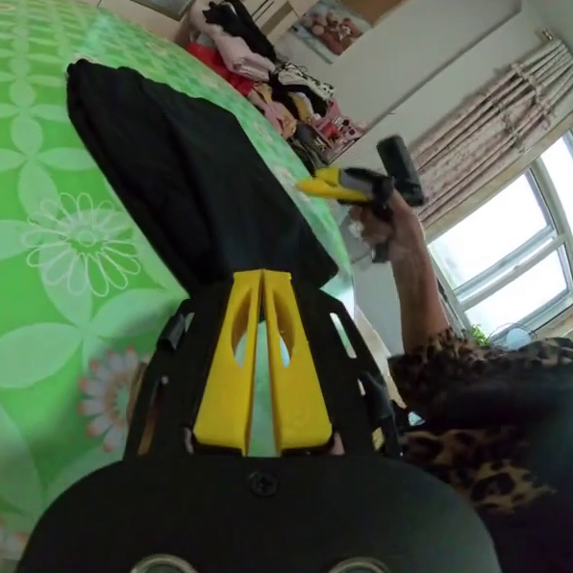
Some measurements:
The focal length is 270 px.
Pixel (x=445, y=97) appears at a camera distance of 159.5 centimetres.
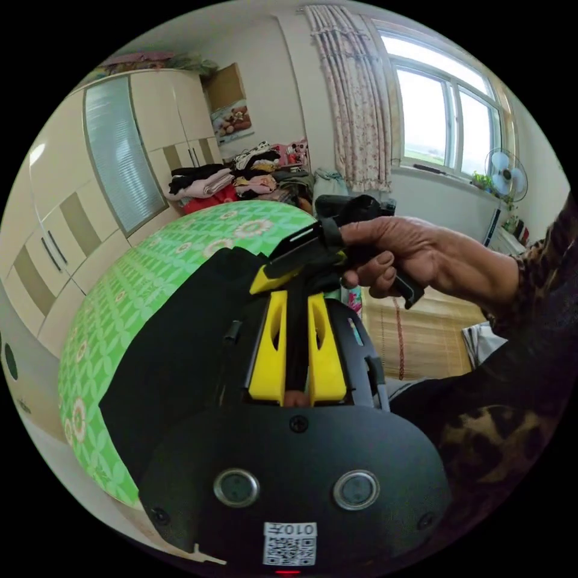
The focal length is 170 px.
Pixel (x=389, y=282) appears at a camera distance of 13.8 centimetres.
